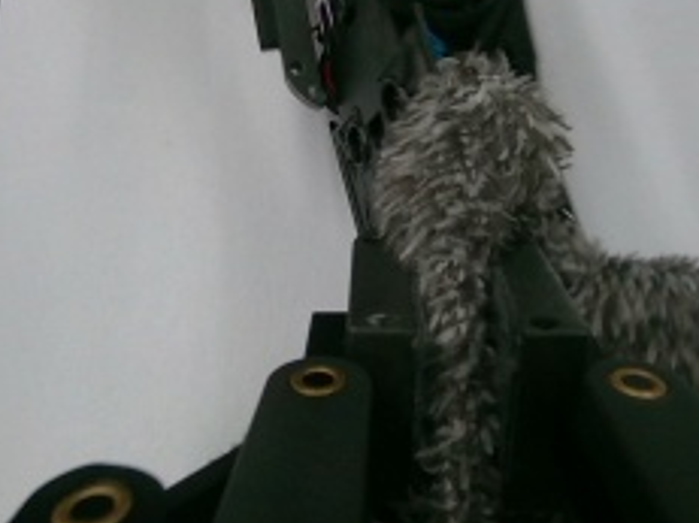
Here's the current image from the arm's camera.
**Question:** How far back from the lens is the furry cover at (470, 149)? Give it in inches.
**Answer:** 3.8 in

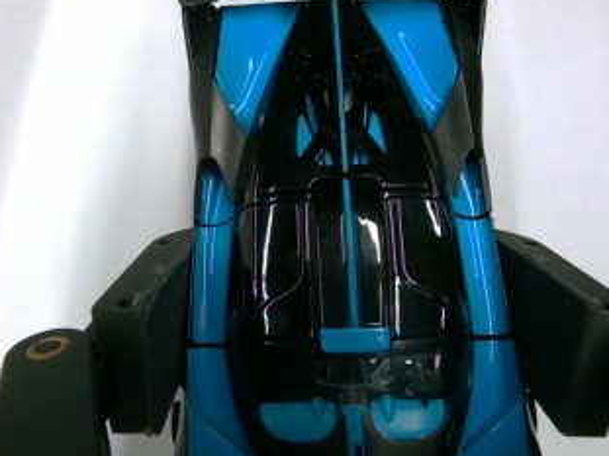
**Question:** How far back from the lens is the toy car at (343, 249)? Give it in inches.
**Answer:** 2.9 in

